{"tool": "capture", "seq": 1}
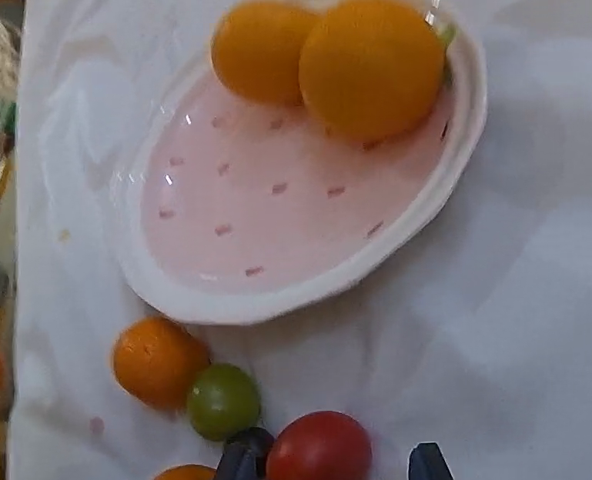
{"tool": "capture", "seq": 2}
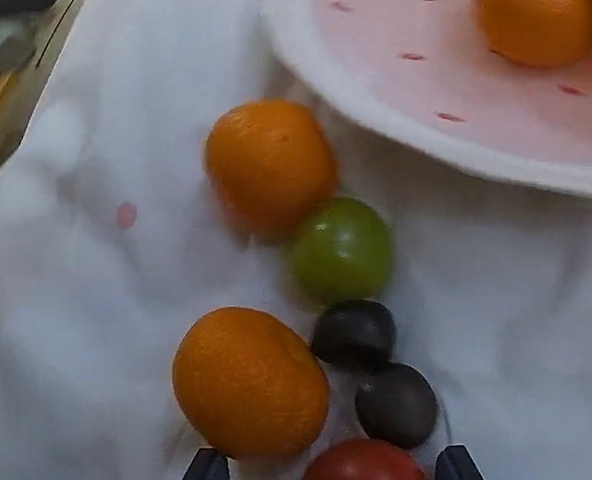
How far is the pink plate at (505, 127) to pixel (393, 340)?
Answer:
7.9 centimetres
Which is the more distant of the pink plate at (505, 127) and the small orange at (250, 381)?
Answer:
the pink plate
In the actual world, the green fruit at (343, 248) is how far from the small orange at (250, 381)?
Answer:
4.4 centimetres
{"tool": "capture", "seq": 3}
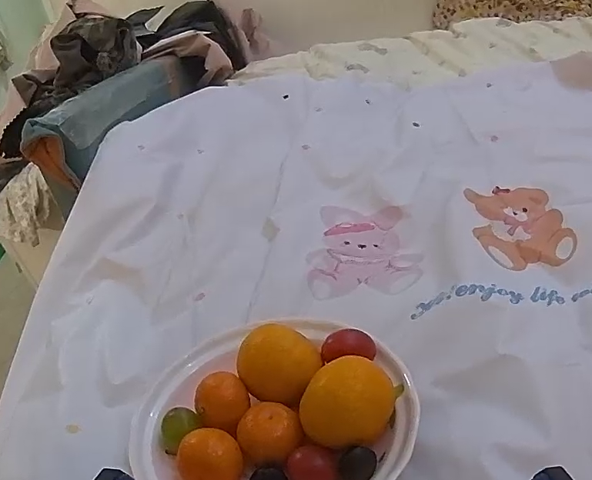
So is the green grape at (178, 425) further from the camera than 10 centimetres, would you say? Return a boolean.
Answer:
true
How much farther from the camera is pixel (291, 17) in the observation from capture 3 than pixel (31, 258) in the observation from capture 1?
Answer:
117.2 centimetres
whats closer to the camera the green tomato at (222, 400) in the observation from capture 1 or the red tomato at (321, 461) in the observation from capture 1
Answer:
the red tomato
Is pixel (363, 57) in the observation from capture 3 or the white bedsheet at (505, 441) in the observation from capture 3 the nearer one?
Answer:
the white bedsheet at (505, 441) in the observation from capture 3
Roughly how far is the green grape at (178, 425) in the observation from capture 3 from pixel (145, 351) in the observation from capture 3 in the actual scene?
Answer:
11.3 centimetres
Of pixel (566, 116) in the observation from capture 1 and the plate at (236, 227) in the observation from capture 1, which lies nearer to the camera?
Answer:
pixel (566, 116) in the observation from capture 1
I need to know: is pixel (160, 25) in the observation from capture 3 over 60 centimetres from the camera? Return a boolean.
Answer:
true
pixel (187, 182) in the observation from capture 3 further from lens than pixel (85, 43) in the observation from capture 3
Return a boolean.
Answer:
false
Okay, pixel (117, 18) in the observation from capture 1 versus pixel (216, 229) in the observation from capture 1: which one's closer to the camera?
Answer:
pixel (216, 229) in the observation from capture 1
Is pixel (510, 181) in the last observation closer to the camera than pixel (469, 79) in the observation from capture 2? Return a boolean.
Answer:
false
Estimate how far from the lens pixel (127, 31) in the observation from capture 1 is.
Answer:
37.4 centimetres
